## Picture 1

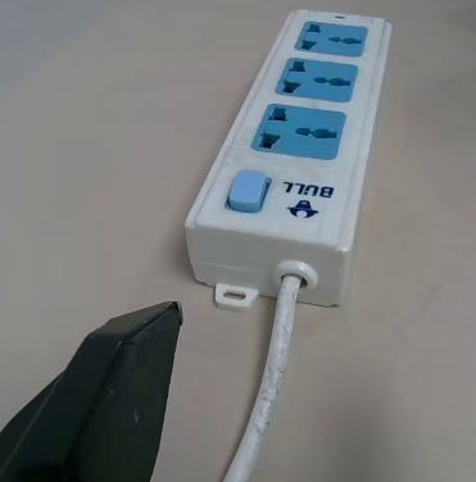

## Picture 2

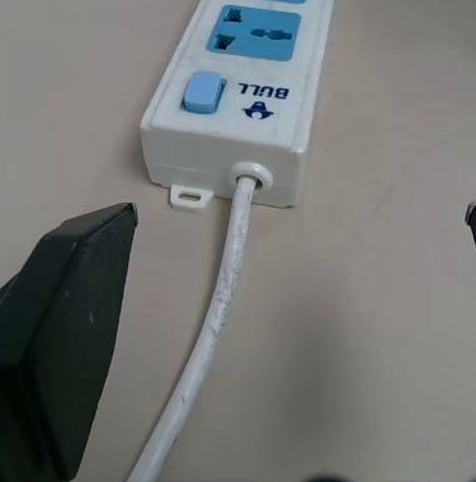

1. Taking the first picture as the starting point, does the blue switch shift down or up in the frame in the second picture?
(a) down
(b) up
(b)
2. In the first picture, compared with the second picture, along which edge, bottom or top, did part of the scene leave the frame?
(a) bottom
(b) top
(a)
